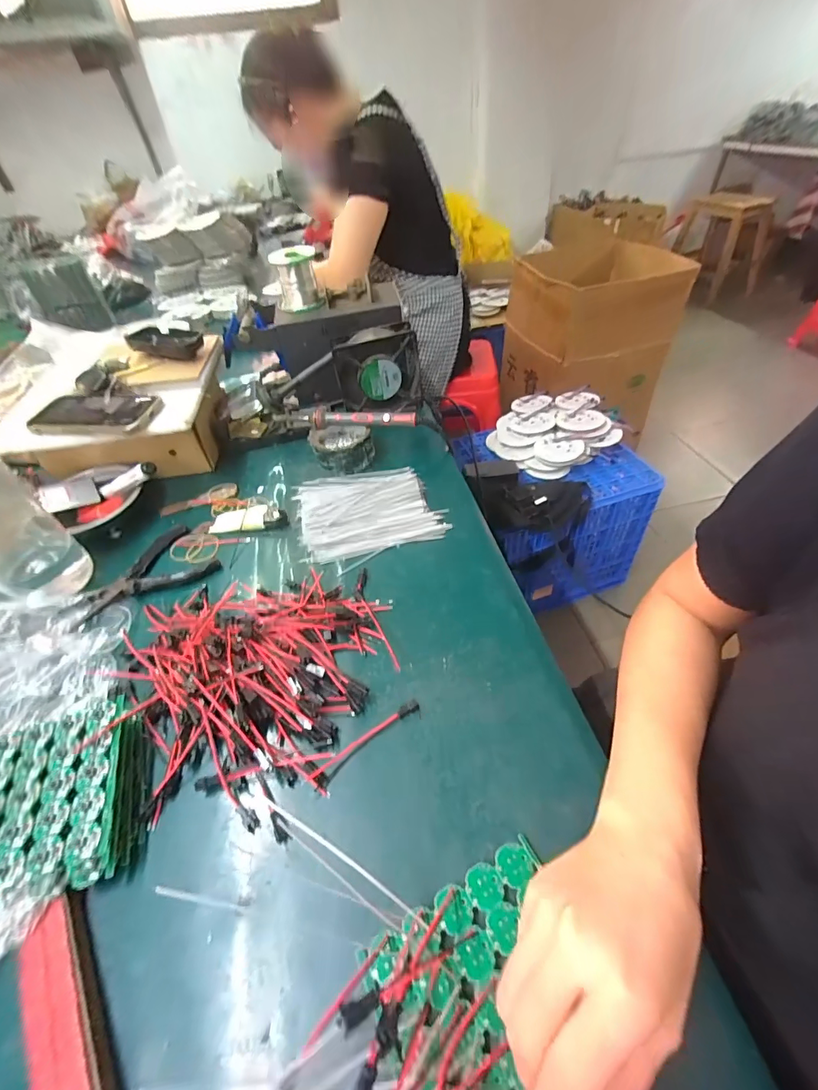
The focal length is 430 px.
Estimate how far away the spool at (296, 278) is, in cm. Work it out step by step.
Edges: (290, 246), (305, 312)
Actual span ≈ 9.7 cm
Apparent span = sqrt((305 - 290)^2 + (312 - 246)^2) = 68 px
Distance = focal length * actual span / apparent span = 430 * 9.7 / 68 = 61.3 cm
